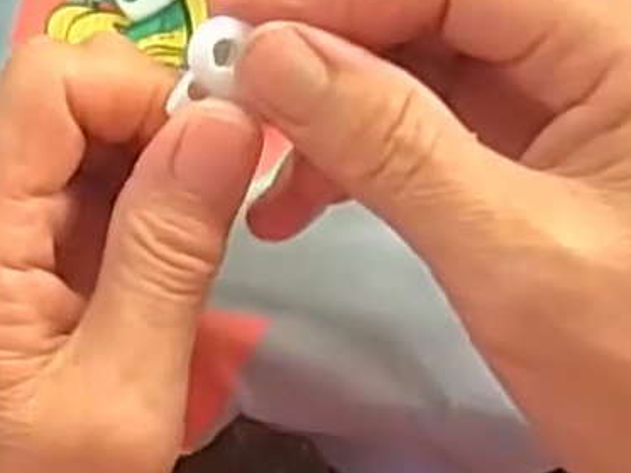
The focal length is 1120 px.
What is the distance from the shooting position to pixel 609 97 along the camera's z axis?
0.654 feet

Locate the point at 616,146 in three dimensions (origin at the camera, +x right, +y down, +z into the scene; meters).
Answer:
(0.051, -0.016, 0.199)

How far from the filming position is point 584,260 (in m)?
0.191

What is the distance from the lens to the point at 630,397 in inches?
7.78

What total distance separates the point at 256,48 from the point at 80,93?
0.034m

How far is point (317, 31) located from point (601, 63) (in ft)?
0.162

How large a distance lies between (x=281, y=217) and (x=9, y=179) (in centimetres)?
6.4

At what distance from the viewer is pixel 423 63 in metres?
0.244

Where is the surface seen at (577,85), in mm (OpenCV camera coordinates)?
(46, -27, 203)

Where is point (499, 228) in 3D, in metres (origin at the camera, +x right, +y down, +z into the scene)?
(0.030, -0.002, 0.193)

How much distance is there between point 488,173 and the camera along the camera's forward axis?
0.199 m

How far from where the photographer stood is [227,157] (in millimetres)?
211

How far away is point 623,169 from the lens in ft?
0.647

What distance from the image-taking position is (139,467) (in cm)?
20.9

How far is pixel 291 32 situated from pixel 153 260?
0.164 feet

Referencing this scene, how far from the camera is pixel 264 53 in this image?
0.204 meters
